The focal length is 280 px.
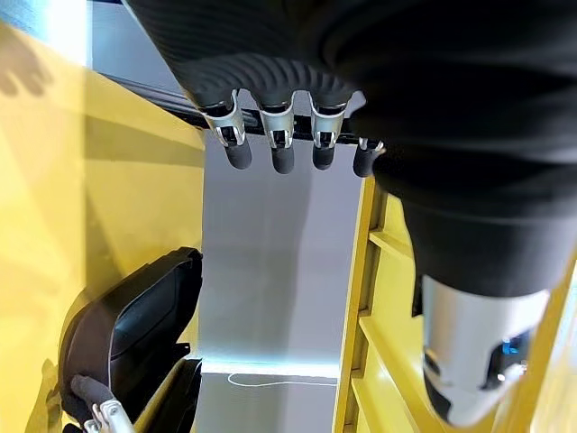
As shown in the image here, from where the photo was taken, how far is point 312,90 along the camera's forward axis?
3.74 inches

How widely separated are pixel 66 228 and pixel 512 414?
1.052ft

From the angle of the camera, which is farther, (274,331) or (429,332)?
(274,331)

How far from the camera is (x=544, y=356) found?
15.3 centimetres

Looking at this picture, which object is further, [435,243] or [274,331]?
[274,331]

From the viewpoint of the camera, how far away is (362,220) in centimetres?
51.8

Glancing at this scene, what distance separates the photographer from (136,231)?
0.307m

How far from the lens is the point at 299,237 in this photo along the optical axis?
2.925 feet

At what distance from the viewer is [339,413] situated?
1.912 ft

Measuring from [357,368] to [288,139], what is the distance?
52.1 centimetres

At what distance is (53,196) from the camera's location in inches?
7.55

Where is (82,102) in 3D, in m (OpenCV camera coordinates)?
(-0.158, -0.097, 0.210)

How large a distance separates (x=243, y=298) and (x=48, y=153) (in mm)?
785

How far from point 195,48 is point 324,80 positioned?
3.7 cm

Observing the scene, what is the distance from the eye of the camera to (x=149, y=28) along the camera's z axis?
68 millimetres

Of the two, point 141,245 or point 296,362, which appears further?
point 296,362

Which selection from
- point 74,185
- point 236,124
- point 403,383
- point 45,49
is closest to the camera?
point 236,124

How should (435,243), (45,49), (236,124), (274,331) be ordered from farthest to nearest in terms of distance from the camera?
(274,331), (45,49), (236,124), (435,243)

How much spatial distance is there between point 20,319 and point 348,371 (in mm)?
527

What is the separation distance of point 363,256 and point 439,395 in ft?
1.510

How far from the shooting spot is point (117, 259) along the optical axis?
0.278 metres

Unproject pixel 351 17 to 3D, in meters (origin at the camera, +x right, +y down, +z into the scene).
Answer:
(0.010, -0.037, 0.048)

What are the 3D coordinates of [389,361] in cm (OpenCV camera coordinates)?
(14.1, 19.2, 42.3)
